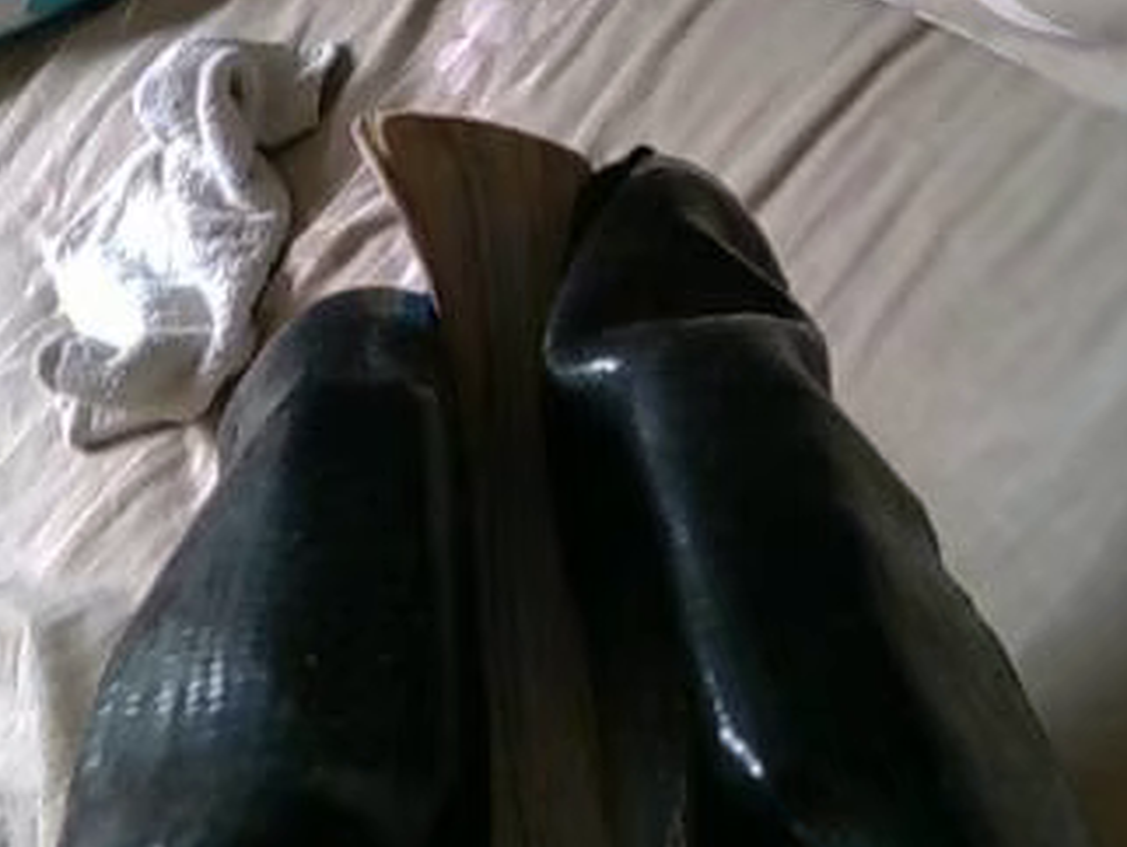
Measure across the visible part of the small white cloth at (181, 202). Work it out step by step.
Physical size ≈ 16.8 cm
Edges: (111, 437), (230, 42)
Apparent size = sqrt((230 - 111)^2 + (437 - 42)^2) = 413 px
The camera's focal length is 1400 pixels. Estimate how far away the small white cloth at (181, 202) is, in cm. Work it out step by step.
Depth = focal length * physical size / apparent size = 1400 * 16.8 / 413 = 56.9 cm
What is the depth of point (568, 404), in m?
0.081
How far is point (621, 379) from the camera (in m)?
0.075
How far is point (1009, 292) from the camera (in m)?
0.326
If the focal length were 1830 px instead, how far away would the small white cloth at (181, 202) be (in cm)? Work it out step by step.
Depth = focal length * physical size / apparent size = 1830 * 16.8 / 413 = 74.4 cm
